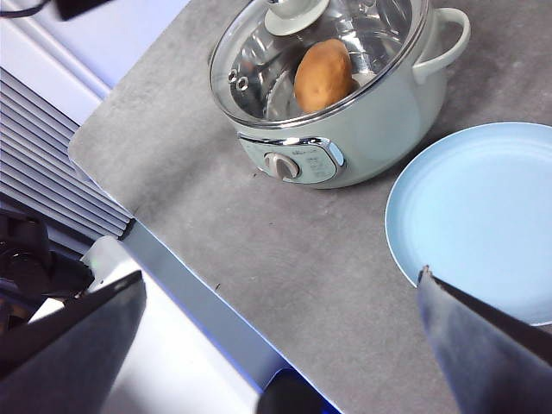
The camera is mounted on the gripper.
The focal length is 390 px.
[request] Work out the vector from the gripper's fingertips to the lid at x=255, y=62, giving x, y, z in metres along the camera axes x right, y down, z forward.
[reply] (-0.033, -0.203, 0.347)
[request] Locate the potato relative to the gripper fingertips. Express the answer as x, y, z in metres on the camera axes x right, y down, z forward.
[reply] (0.043, -0.163, 0.283)
